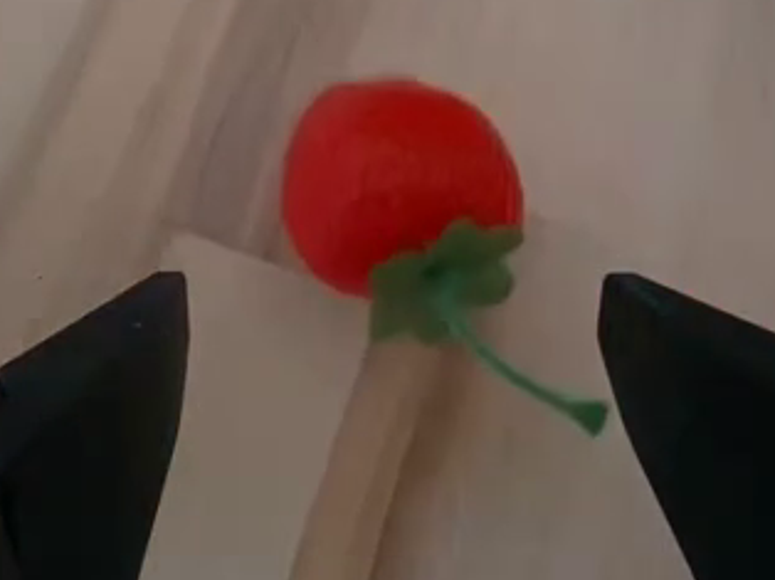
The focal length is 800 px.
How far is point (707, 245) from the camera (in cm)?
15.6
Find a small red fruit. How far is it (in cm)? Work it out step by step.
Position in the image: (398, 159)
Edges: (286, 220), (492, 125)
Span in the image = sqrt((492 - 286)^2 + (220 - 125)^2) = 227 px
Physical span ≈ 3.7 cm
Distance from the camera = focal length * physical span / span in the image = 800 * 3.7 / 227 = 13.0 cm
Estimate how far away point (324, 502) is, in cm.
14.5
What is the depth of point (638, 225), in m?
0.156
